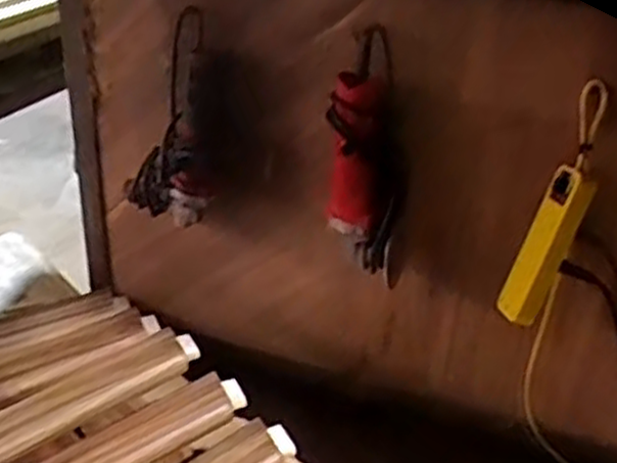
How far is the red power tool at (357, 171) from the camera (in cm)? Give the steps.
Edge pixels: (365, 28), (370, 273)
Actual span across the view ≈ 32.1 cm
Span in the image = sqrt((370 - 365)^2 + (273 - 28)^2) = 245 px
Focal length ≈ 800 px
Distance = focal length * actual span / span in the image = 800 * 32.1 / 245 = 104.8 cm
